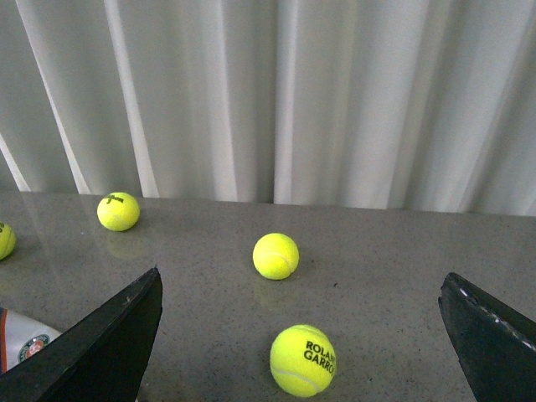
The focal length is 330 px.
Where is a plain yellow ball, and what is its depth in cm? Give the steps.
Location: (118, 209)
Endpoints: (118, 193), (118, 230)
Size in pixels = 230 - 193 = 37 px
Actual size ≈ 6.6 cm
Depth = focal length * actual size / size in pixels = 330 * 6.6 / 37 = 58.9 cm
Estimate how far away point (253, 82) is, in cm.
58.3
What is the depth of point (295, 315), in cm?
43.9
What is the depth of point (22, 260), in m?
0.534
